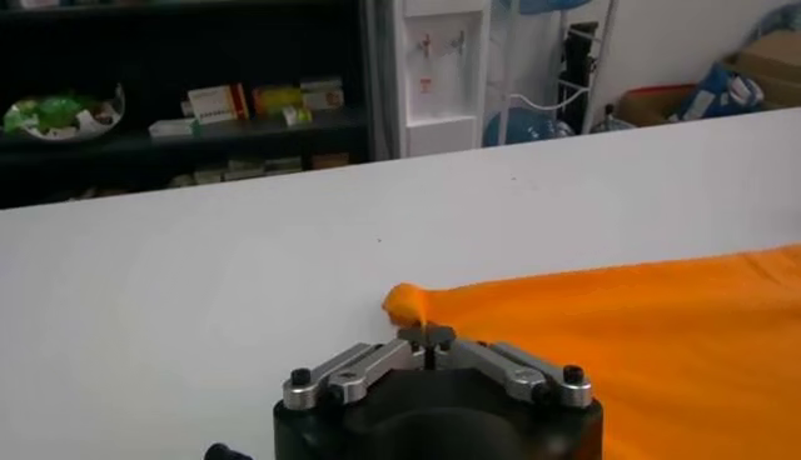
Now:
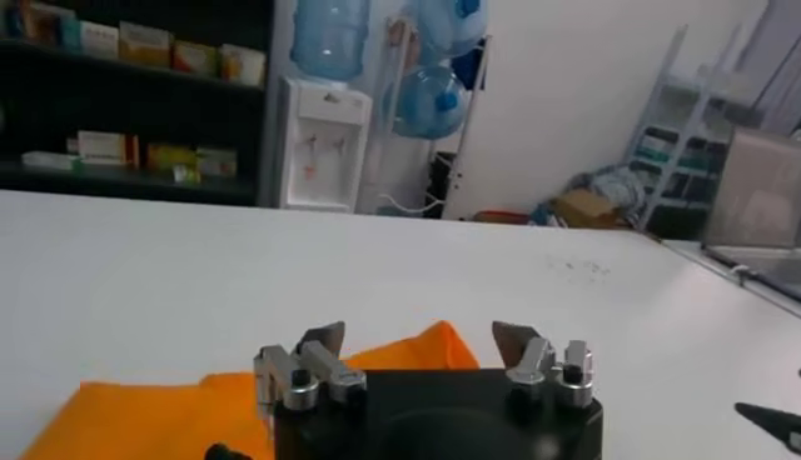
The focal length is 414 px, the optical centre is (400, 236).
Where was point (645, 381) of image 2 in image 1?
out of view
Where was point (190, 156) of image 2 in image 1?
[296, 94]
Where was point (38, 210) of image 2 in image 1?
[165, 215]
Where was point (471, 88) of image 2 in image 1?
out of view
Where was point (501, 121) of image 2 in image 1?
out of view
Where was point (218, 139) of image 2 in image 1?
[319, 68]
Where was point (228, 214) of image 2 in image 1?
[396, 171]
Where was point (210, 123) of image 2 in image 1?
[307, 51]
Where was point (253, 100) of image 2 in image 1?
[347, 12]
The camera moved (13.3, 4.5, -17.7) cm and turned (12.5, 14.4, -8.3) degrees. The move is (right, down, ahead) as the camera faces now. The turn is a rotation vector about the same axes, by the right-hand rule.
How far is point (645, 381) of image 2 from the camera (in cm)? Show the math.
Same point in image 1: out of view, so can't triangulate
Depth ≈ 40.5 cm
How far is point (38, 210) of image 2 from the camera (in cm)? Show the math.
Same point in image 1: (165, 215)
Lens distortion: small
Corrected for the turn = (165, 215) rotated by (-12.5, -14.4, 8.3) degrees = (-1, 261)
Disparity in y = 261 - 210 = 51 px
Pixels from centre = 261 - 236 = 25 px
Depth = (focal length × move down - pixels from centre × move ahead) / disparity = (414 × 4.5 - 25 × (-17.7)) / 51 = (1863 - (-442.5)) / 51 = 2305.5 / 51 = 45.2 cm
